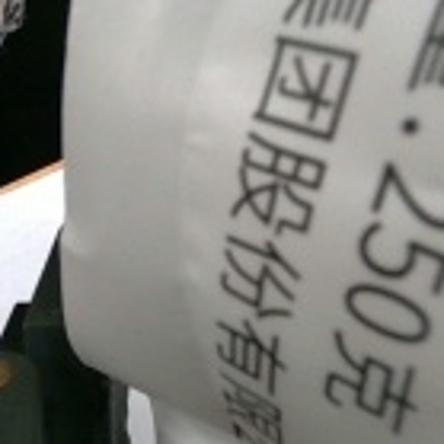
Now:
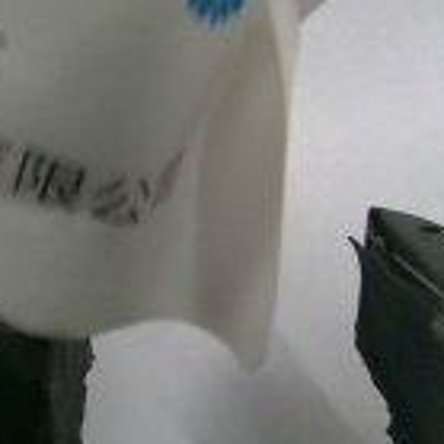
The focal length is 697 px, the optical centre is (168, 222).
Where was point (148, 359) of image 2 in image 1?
out of view
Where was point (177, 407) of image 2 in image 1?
out of view
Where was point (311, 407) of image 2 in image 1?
out of view
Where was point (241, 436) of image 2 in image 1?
out of view
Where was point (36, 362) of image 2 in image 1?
on the gripper
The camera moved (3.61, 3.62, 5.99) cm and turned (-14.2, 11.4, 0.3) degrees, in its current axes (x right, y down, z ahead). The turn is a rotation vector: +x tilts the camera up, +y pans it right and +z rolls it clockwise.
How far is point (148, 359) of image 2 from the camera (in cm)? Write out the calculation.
Match in image 1: out of view, so can't triangulate
Depth ≈ 13.8 cm
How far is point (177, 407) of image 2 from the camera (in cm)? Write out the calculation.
Match in image 1: out of view, so can't triangulate
Depth ≈ 13.1 cm
